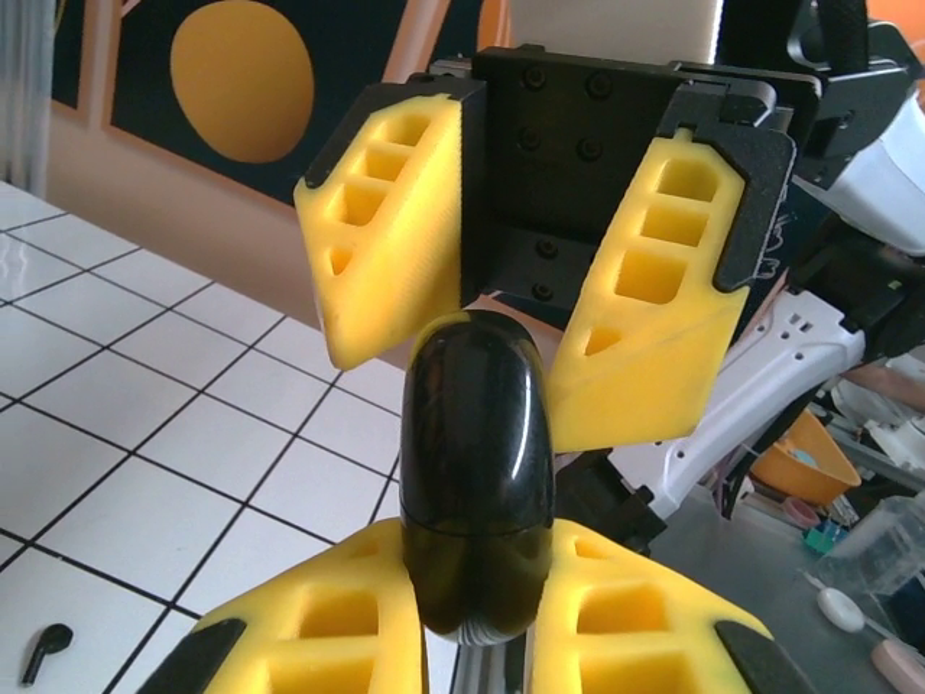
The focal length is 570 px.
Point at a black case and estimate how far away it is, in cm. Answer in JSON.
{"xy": [476, 463], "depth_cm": 6.7}
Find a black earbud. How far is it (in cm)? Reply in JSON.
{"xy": [45, 648], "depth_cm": 32.3}
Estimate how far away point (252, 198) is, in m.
0.727
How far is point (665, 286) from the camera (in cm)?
10.1
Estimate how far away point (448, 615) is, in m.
0.072
